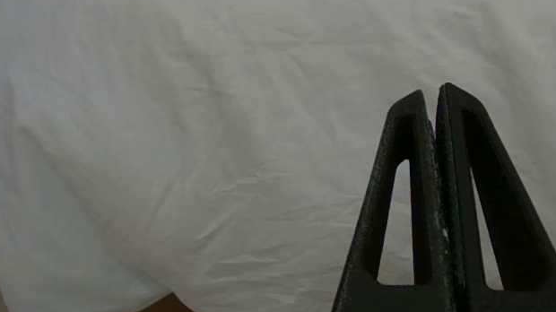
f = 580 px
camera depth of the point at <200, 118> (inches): 25.3
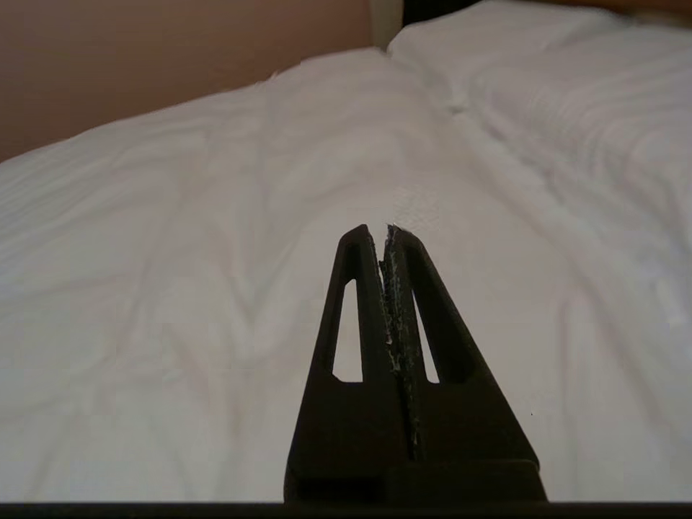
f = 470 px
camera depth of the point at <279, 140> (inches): 39.0
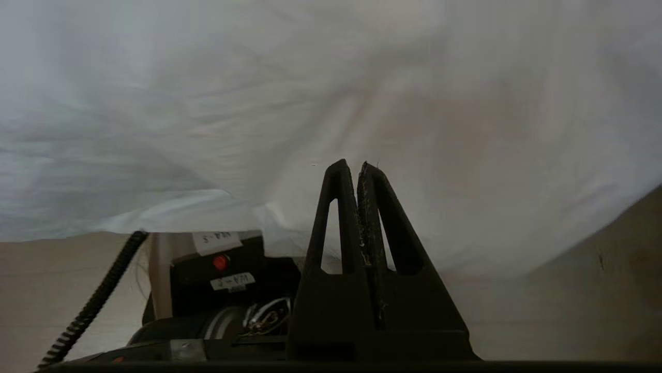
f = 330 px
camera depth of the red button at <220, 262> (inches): 27.5
